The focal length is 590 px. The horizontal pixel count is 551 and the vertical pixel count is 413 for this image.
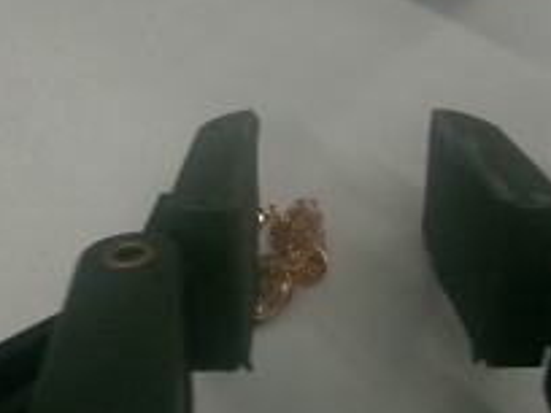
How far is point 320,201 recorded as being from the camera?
11.6 cm

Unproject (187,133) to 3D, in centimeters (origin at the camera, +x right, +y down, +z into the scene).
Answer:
(-1.9, -1.6, 12.6)

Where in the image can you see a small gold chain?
(293,252)

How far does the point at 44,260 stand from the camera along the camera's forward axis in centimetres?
11.7

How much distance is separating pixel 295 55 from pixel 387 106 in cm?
2.5

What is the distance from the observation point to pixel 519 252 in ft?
0.239

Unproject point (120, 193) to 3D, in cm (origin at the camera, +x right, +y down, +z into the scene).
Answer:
(-3.2, -0.3, 12.2)

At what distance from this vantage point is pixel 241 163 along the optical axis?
0.085 metres

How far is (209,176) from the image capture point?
0.266ft

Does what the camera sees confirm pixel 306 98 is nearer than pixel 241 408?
No

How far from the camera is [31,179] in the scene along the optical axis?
12.5cm

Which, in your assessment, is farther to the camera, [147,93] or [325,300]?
[147,93]

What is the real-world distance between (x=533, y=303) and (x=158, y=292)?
0.156 feet

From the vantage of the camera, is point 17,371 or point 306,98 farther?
point 306,98

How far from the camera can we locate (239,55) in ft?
0.439

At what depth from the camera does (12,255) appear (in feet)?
0.386

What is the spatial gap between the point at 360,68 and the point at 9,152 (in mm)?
79
